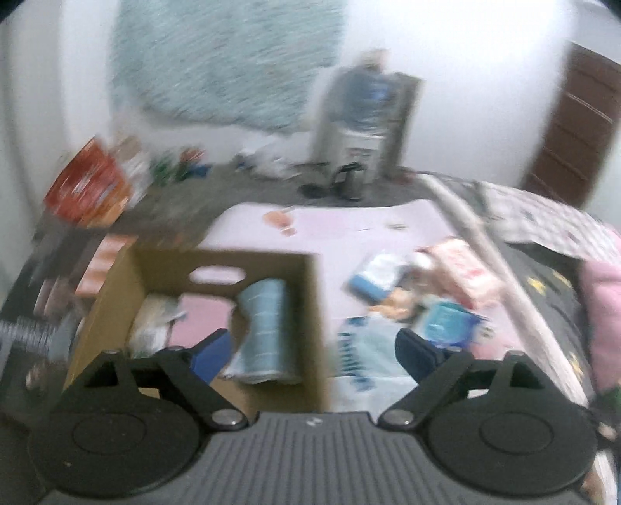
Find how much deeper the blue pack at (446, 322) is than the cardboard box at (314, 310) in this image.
The blue pack at (446, 322) is 7.3 centimeters farther back.
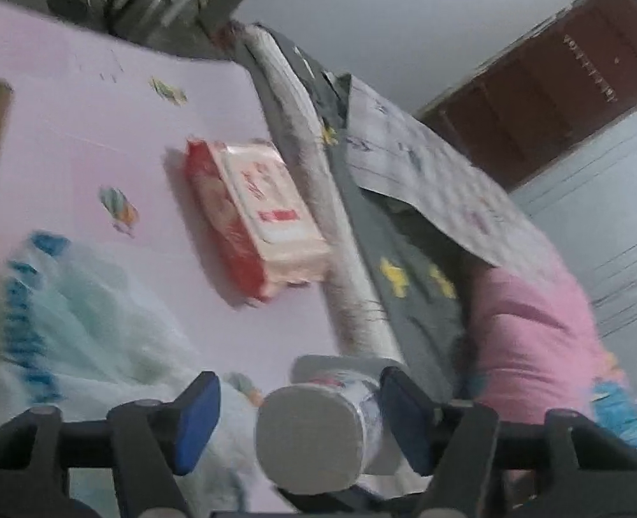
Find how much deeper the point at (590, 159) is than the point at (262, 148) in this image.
The point at (590, 159) is 183.2 centimeters farther back.
